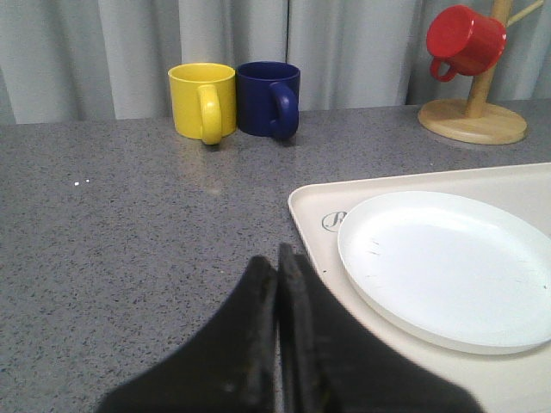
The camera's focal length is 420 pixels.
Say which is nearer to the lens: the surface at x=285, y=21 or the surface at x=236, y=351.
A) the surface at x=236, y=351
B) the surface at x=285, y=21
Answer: A
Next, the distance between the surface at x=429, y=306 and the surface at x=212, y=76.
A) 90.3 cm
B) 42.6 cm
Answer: B
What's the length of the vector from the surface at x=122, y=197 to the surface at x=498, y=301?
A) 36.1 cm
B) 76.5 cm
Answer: A
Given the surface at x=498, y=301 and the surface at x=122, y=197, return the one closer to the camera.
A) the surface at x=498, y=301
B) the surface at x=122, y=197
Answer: A
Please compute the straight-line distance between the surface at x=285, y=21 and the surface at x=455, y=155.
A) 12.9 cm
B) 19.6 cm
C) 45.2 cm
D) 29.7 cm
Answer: D
